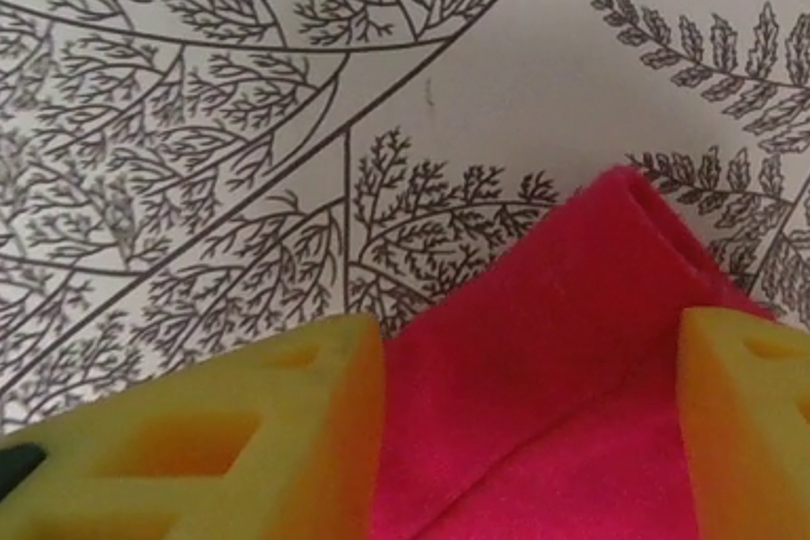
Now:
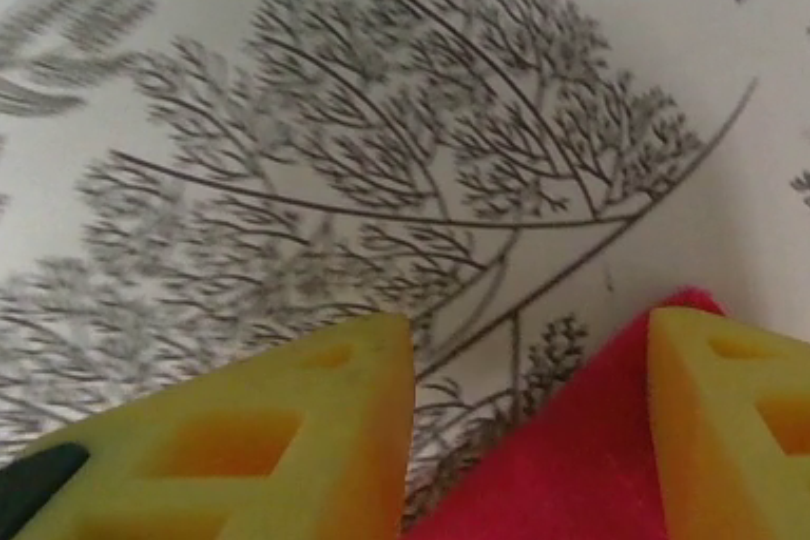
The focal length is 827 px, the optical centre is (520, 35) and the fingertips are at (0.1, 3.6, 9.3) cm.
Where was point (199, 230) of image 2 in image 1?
[68, 66]
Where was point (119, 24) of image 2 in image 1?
out of view
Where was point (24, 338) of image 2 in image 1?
out of view
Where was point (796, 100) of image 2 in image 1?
out of view
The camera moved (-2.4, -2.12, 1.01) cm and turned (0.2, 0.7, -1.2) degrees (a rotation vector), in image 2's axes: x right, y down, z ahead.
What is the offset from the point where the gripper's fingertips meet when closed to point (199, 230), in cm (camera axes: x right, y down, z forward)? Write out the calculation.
Match in image 1: (68, 66)
Lens distortion: small
Corrected for the turn = (68, 66) rotated by (-0.2, -0.7, 1.2) degrees = (54, 59)
Parallax in y = 59 - 230 = -171 px
Pixels from centre = 59 - 35 = 24 px
Depth = (focal length × move down - pixels from centre × move ahead) / parallax = (827 × (-2.12) - 24 × 1.01) / (-171) = (-1753.24 - 24.24) / (-171) = -1777.48 / (-171) = 10.4 cm
Right of the camera = (x - centre x) × depth / focal length = (199 - 520) × 10.4 / 827 = -4.0 cm
Down from the camera = (y - centre y) × depth / focal length = (230 - 35) × 10.4 / 827 = 2.5 cm
From the fingertips = (right, down, depth) - fingertips = (-4.0, 2.5, 10.4) - (0.1, 3.6, 9.3) = (-4.1, -1.1, 1.1) cm
Would the fingertips close on that exact spot? maybe
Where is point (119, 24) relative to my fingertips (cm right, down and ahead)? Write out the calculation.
Match in image 1: out of view, so can't triangulate
Depth by eye ≈ 10.6 cm
Right of the camera = (x - centre x) × depth / focal length = (119 - 520) × 10.6 / 827 = -5.1 cm
Down from the camera = (y - centre y) × depth / focal length = (24 - 35) × 10.6 / 827 = -0.1 cm
From the fingertips = (right, down, depth) - fingertips = (-5.1, -0.1, 10.6) - (0.1, 3.6, 9.3) = (-5.2, -3.7, 1.3) cm
Would the fingertips close on that exact spot? no
